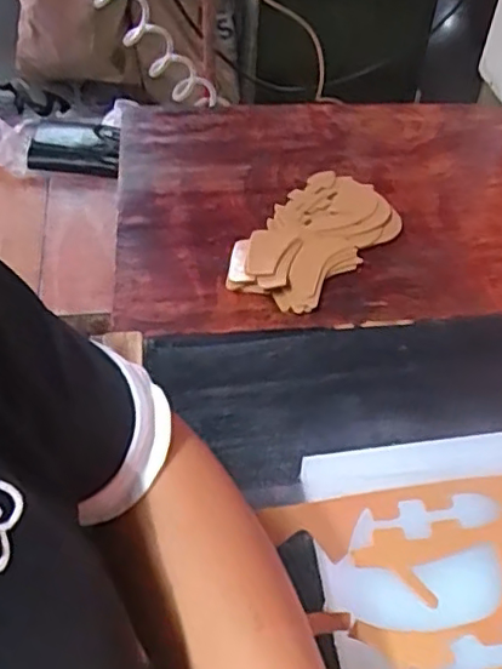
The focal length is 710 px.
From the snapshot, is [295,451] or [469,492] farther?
[295,451]

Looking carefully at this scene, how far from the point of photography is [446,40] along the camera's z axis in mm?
2334

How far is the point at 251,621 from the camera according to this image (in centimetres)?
31.4

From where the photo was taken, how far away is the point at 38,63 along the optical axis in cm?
248.3

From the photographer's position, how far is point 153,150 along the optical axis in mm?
880

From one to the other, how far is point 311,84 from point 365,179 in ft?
4.473

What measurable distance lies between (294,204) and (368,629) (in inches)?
18.86

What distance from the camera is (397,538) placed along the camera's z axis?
1.615ft

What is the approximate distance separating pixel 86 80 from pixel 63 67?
8.7 cm

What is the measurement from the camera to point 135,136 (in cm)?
89.6

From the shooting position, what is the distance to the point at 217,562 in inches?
12.80

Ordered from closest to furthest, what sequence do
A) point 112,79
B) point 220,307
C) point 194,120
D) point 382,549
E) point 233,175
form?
point 382,549 → point 220,307 → point 233,175 → point 194,120 → point 112,79

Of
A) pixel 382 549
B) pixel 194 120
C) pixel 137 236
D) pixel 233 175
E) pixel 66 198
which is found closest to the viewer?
pixel 382 549

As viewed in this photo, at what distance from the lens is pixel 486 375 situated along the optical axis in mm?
616

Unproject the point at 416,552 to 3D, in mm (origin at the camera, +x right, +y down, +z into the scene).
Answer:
(115, 150, 486)

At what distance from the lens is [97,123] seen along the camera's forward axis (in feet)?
4.120

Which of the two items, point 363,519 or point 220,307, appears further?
point 220,307

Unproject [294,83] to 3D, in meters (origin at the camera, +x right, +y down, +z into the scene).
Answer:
(0.132, -0.762, 2.148)

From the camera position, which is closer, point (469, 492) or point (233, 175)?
point (469, 492)

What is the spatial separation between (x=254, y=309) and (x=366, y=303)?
111 mm

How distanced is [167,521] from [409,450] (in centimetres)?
27.2

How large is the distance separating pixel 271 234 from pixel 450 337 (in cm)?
21.9

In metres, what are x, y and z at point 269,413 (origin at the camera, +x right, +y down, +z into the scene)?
(0.016, 0.067, 0.600)
